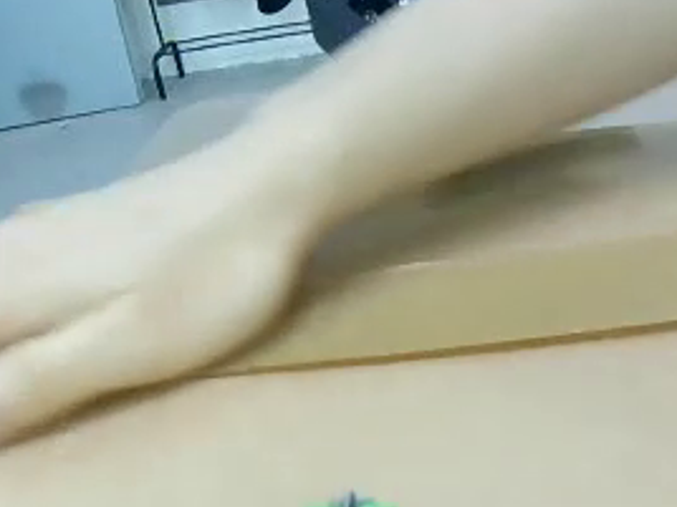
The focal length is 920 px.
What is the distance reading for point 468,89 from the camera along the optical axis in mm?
245

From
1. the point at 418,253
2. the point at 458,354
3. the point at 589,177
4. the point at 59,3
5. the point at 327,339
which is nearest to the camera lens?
the point at 458,354

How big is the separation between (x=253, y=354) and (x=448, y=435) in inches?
2.83

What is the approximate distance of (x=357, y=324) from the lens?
24.6 cm

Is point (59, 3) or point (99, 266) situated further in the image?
point (59, 3)

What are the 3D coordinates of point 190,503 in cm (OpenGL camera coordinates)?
(-3.0, -5.1, -17.8)

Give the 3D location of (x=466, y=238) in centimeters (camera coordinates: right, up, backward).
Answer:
(4.0, 0.5, -28.2)

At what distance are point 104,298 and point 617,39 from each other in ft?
0.523

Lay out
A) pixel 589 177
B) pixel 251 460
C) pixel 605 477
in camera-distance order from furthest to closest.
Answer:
1. pixel 589 177
2. pixel 251 460
3. pixel 605 477

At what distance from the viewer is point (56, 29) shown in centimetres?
372.2

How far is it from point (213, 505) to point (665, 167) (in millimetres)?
211

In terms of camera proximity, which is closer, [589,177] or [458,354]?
[458,354]

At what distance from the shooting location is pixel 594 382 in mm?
194

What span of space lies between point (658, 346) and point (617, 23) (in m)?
0.097

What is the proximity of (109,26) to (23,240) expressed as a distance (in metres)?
3.717

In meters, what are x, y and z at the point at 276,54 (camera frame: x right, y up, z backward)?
(-0.278, 0.916, -4.063)

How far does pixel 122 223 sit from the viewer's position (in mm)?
239

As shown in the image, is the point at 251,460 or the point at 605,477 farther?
the point at 251,460

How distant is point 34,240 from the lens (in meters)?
0.244

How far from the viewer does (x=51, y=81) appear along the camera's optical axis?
12.610ft

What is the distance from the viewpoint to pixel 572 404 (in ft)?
0.617

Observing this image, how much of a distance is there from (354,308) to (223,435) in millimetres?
68

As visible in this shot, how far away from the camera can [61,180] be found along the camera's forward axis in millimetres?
3208
